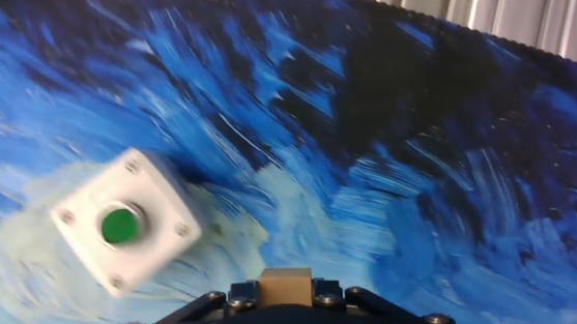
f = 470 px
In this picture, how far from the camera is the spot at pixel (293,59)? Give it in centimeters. 37.4
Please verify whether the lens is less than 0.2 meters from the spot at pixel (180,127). no
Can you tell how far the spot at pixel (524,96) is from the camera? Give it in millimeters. 379
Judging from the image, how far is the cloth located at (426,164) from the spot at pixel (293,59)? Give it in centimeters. 13.6
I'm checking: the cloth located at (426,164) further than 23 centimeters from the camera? yes
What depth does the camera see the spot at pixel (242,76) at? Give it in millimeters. 373
